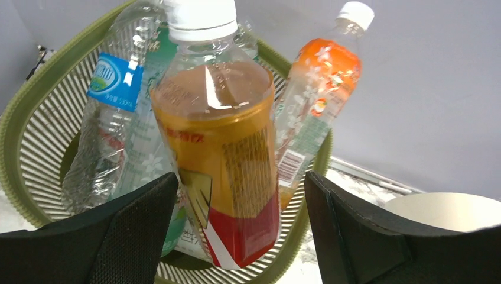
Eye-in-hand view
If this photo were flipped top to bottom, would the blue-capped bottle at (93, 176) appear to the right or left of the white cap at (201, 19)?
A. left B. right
A
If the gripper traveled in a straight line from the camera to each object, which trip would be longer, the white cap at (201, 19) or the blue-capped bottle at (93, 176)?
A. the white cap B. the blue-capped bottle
B
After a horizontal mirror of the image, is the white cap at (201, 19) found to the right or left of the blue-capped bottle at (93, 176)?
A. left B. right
A
